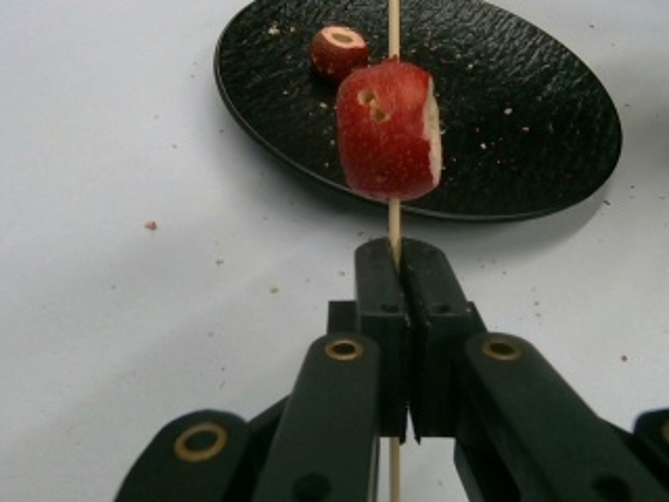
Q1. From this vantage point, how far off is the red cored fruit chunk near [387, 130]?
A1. 7.8 centimetres

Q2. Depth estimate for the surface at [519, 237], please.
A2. 20.0 centimetres

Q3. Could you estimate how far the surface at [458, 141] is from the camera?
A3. 22.2 centimetres

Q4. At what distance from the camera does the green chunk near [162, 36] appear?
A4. no green chunk in this image

